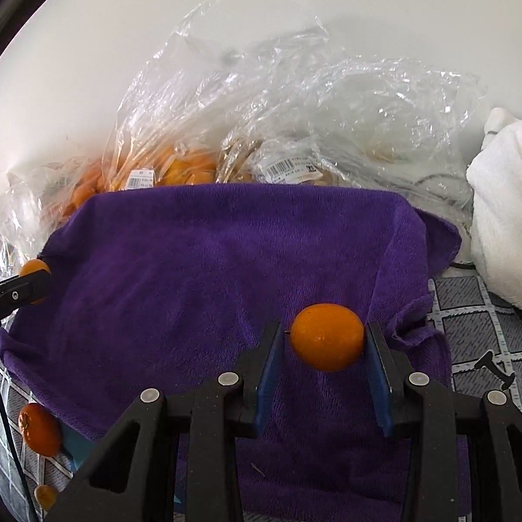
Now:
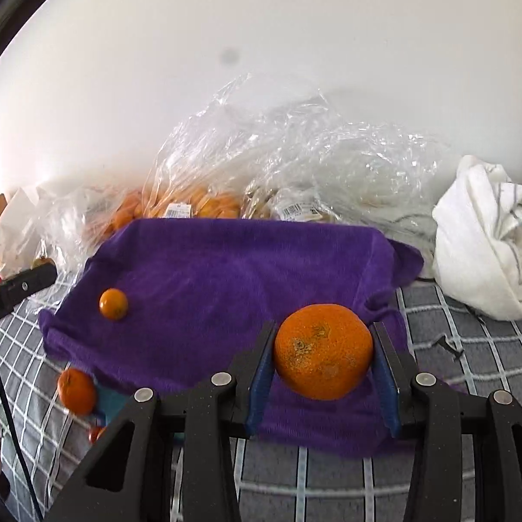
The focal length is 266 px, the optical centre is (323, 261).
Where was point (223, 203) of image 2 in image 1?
[194, 164]
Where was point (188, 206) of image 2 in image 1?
[151, 172]
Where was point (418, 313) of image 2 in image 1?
[458, 318]
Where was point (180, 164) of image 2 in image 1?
[143, 121]
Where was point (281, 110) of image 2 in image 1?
[267, 44]
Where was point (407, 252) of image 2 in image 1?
[441, 228]
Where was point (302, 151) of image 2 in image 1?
[294, 92]
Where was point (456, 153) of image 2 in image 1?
[486, 103]
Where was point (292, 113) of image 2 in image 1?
[281, 47]
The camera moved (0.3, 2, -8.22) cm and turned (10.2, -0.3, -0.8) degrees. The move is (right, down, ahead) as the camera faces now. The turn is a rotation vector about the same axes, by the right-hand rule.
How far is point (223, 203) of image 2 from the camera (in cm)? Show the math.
Match in image 1: (194, 164)
Lens distortion: too large to triangulate
Estimated depth ≈ 34.8 cm
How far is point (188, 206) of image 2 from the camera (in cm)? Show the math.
Match in image 1: (151, 172)
Lens distortion: too large to triangulate
Estimated depth ≈ 33.4 cm
